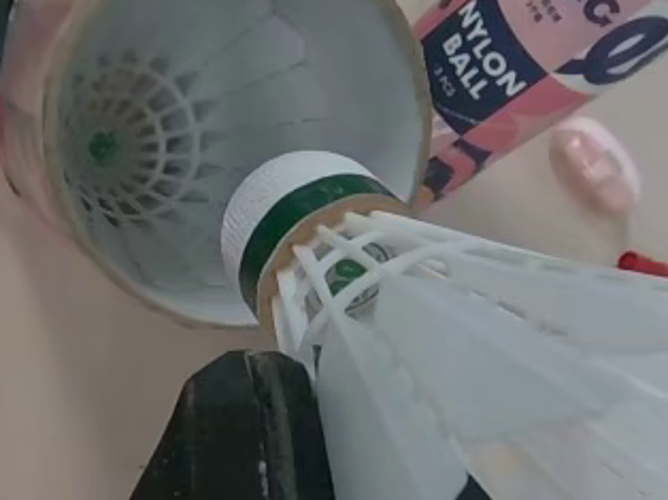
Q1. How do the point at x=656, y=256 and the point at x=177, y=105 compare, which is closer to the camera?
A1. point at x=177, y=105

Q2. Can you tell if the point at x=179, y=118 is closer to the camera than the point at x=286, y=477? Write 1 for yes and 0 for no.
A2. 0

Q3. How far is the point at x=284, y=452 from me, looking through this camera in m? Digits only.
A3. 0.067

